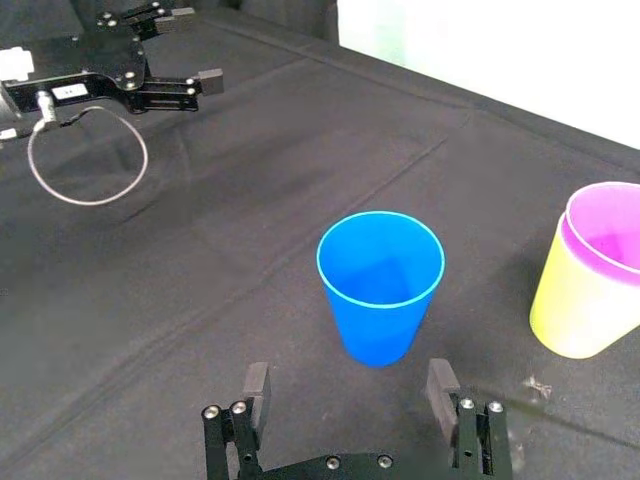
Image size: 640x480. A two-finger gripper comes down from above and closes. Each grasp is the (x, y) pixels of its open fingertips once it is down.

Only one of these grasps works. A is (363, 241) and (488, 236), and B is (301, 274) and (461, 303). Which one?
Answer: B

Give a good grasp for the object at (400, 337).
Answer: [[303, 283], [456, 293]]

